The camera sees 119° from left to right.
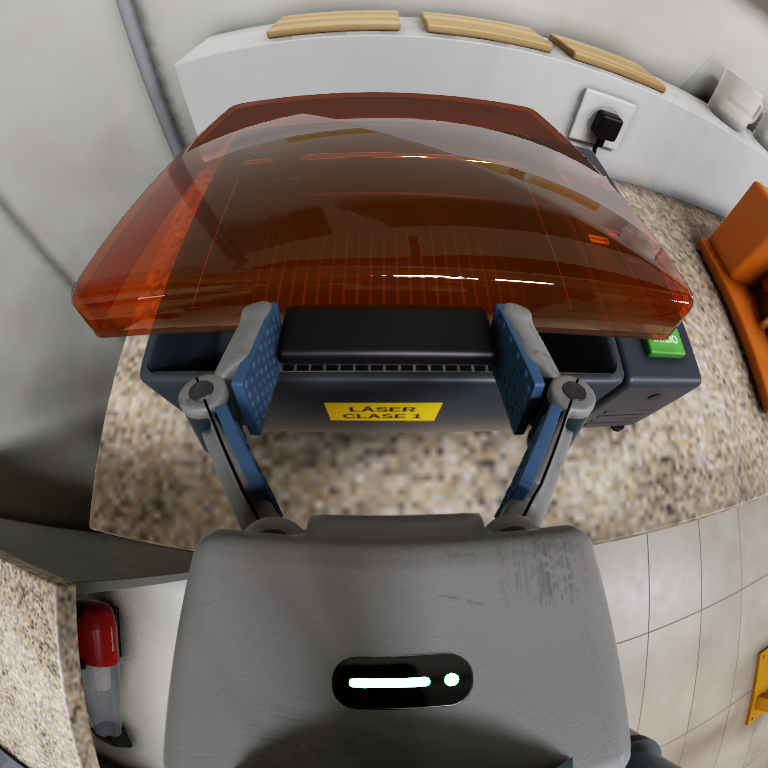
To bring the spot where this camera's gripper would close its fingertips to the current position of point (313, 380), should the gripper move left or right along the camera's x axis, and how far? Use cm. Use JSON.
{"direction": "left", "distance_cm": 3.8}

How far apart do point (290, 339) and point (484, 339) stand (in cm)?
7.0

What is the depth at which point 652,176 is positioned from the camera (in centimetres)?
42.5

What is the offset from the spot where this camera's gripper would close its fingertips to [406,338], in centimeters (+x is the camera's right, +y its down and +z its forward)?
(0.7, 0.1, -0.5)

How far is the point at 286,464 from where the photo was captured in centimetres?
27.7

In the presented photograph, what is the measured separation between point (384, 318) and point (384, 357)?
0.65 inches

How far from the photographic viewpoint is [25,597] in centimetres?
20.6

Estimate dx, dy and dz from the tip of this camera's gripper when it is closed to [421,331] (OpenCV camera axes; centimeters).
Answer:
(1.2, -0.1, -0.3)

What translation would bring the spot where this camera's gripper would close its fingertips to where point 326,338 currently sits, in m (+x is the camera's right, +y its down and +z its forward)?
(-0.022, 0.001, -0.005)

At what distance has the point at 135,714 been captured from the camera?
1.443 feet

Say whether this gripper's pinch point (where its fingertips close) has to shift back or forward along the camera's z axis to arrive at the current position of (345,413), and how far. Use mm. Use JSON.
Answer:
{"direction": "forward", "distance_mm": 99}

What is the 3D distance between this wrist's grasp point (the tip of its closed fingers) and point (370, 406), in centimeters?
9.3

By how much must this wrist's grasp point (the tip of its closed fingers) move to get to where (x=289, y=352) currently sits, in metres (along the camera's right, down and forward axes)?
(-0.034, 0.007, -0.008)

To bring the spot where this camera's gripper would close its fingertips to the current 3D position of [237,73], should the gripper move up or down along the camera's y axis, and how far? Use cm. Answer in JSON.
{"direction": "up", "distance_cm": 36.3}

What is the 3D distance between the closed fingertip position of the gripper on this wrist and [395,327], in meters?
0.005

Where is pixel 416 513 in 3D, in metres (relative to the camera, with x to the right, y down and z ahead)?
(0.024, 0.097, 0.265)

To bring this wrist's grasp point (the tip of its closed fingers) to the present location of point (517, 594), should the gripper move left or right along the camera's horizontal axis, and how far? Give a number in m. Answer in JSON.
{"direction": "right", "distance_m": 0.019}

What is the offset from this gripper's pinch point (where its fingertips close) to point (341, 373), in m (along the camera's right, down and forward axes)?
(-0.023, 0.012, 0.057)

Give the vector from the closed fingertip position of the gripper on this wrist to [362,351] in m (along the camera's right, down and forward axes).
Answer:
(-0.009, 0.006, -0.008)
